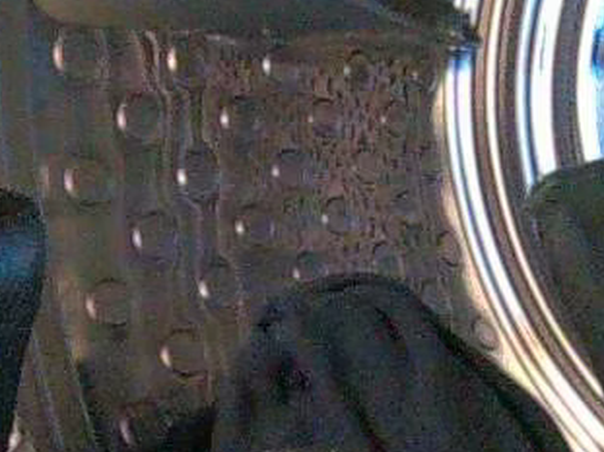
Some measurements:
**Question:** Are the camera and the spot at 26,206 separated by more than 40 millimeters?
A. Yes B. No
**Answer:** A

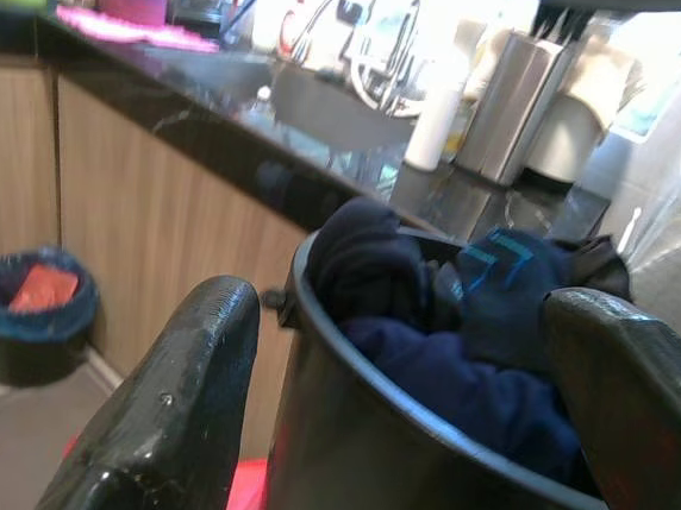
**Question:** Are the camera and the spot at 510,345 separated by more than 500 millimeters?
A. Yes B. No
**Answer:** B

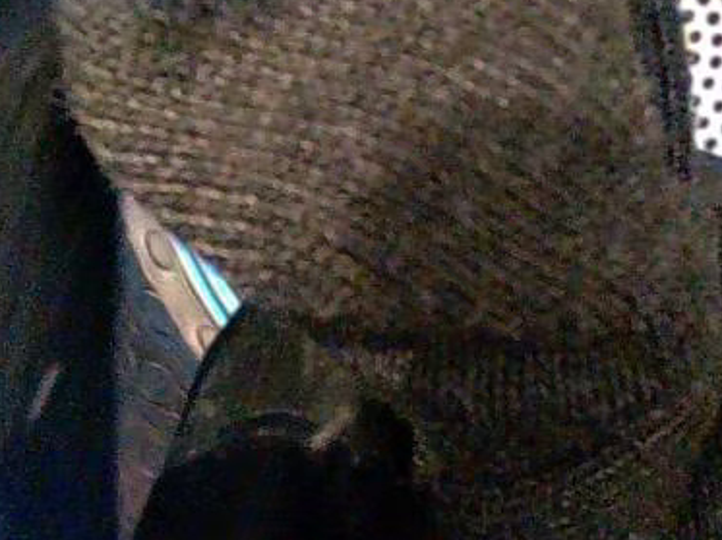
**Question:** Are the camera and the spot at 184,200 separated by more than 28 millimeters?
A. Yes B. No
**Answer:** A

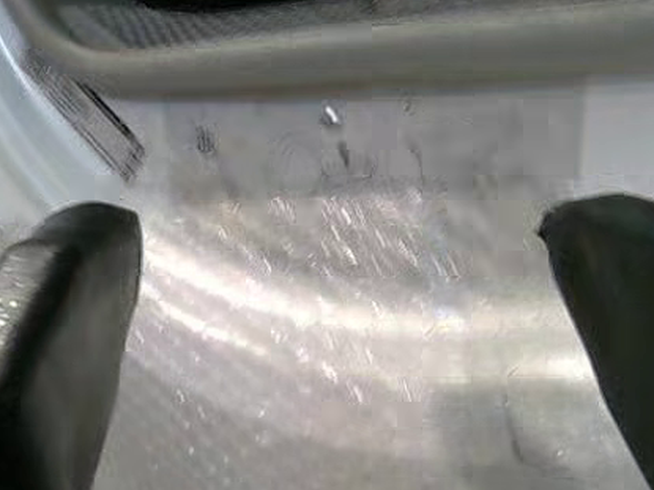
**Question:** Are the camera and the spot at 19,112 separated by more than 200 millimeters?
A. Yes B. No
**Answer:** A

